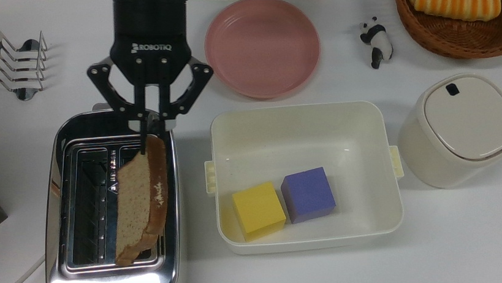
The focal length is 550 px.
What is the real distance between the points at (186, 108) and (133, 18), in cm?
10.9
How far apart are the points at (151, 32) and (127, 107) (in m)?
0.088
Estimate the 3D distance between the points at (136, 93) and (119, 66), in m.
0.033
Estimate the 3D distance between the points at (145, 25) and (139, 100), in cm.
8.1
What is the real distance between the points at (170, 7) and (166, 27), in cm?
2.1
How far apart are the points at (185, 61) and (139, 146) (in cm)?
10.2
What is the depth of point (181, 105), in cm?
57.6
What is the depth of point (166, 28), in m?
0.540
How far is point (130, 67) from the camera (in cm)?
56.2
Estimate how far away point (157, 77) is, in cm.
56.8
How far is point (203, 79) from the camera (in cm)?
57.6
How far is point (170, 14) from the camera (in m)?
0.541
